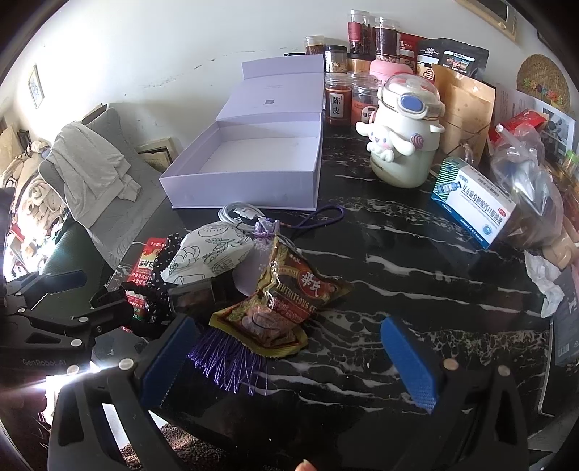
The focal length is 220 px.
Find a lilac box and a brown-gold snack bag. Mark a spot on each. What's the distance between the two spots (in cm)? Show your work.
Lilac box: at (260, 153), depth: about 38.7 cm
Brown-gold snack bag: at (266, 321), depth: about 15.5 cm
Difference across the image: about 23.6 cm
Depth difference = 38.7 - 15.5 = 23.2 cm
Total distance = sqrt(difference across the image^2 + depth difference^2) = sqrt(23.6^2 + 23.2^2) = 33.1 cm
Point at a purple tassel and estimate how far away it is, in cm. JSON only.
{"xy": [220, 355], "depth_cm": 17.6}
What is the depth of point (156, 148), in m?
0.843
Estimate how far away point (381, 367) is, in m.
0.163
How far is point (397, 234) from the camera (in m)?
0.249
